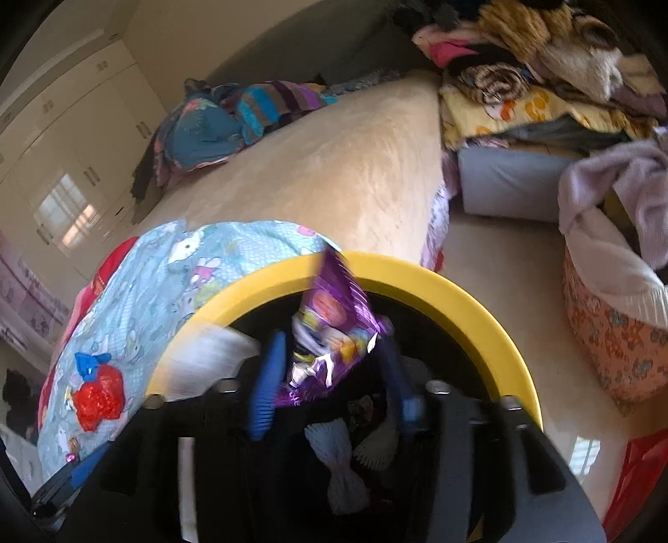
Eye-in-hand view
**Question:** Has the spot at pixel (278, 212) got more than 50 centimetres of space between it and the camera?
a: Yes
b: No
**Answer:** b

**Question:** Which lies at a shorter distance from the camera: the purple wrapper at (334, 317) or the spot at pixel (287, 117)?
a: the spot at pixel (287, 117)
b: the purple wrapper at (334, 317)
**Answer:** b

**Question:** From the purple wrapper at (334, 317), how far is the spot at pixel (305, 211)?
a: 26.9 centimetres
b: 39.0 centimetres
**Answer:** a

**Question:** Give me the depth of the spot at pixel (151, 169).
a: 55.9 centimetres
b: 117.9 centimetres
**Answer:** b

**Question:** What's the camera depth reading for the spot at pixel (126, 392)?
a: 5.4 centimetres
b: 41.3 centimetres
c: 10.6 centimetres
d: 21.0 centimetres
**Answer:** d

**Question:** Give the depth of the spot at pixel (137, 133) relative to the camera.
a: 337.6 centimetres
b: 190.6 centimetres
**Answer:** b

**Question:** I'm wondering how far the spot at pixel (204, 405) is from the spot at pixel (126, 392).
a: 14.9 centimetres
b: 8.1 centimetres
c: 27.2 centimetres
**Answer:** c

